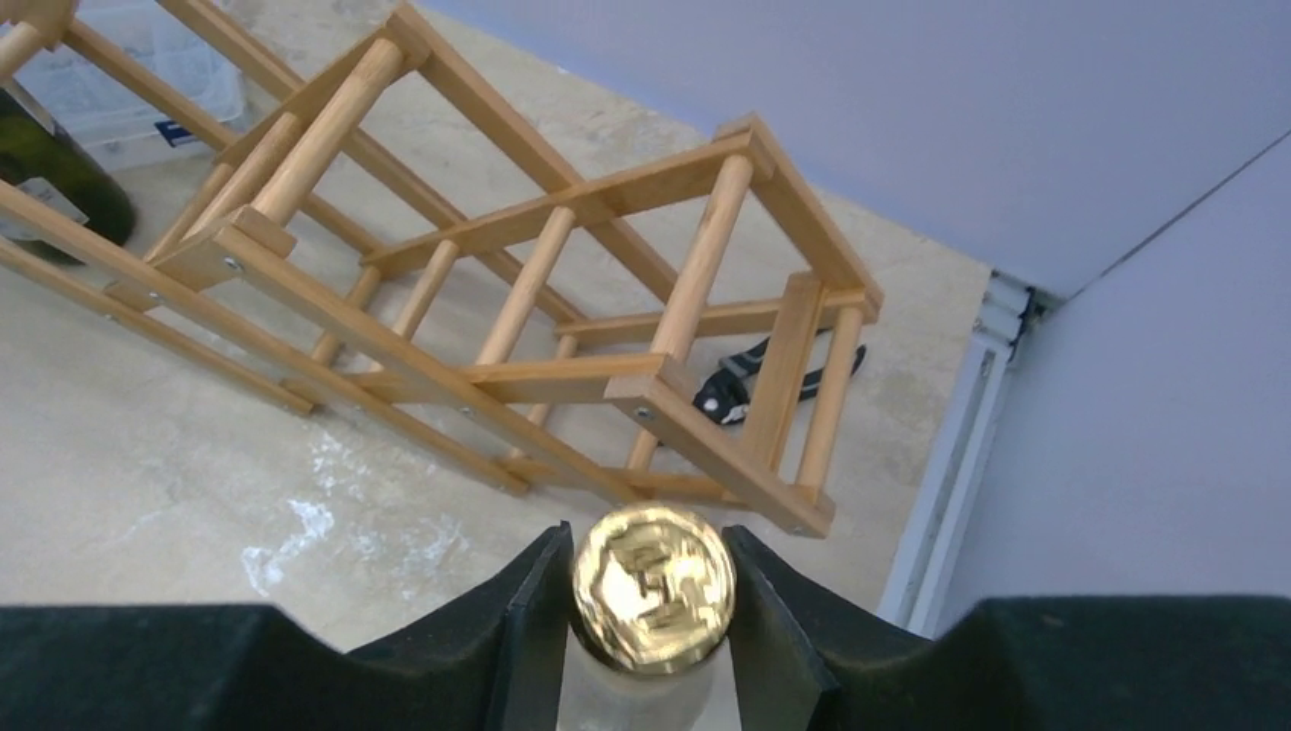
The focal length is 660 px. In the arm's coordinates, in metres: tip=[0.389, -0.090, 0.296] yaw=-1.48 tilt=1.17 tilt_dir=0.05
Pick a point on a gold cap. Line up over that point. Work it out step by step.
Gold cap: at (652, 588)
Spot straight below the gripper: (646, 536)
Error right in the picture ≈ -0.002 m
Error up in the picture ≈ -0.014 m
Picture right, in the arm's axes = (cos(yaw), sin(yaw)) = (cos(-1.48), sin(-1.48)) = (0.091, -0.996)
Picture up, in the arm's axes = (-sin(yaw), cos(yaw)) = (0.996, 0.091)
Move = error right · picture right + error up · picture up = -0.002 · (0.091, -0.996) + (-0.014) · (0.996, 0.091) = (-0.014, 0.001) m
Goal = tip + move = (0.389, -0.090) + (-0.014, 0.001) = (0.375, -0.089) m
Distance to move = √((-0.014)² + 0.001²) = 0.014 m
Lined up before the move (within 0.02 m)? 0.014 < 0.02, so yes
